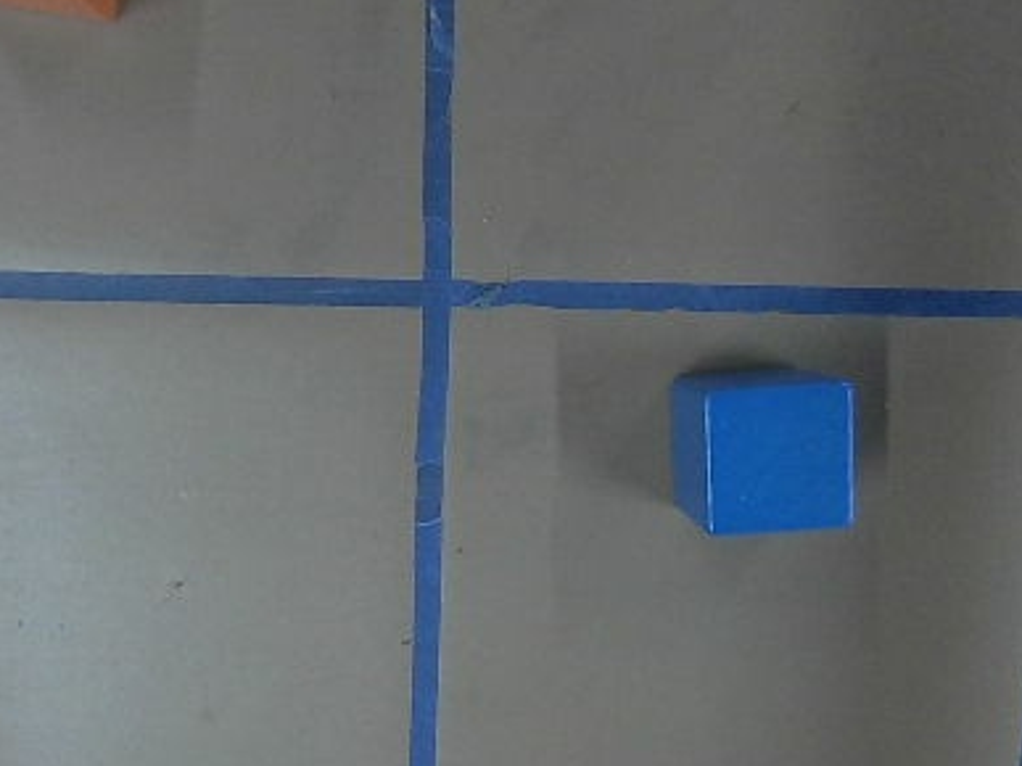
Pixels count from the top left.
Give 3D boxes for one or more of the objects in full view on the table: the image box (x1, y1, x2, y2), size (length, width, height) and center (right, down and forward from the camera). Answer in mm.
- blue cube: [671, 370, 856, 536]; [53, 52, 52]; [83, 22, 438] mm

